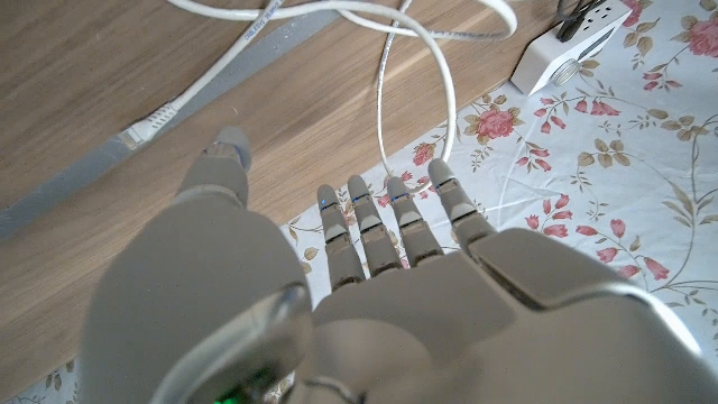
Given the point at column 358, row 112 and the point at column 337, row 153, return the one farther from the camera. The point at column 337, row 153.
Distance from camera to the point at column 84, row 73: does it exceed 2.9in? Yes.
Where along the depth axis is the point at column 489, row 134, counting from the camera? 16.5in.
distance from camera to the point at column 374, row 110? 12.6in.
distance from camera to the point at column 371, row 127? 13.8in.
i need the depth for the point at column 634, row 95 15.4in.
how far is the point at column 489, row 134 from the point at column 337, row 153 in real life 10.4in.
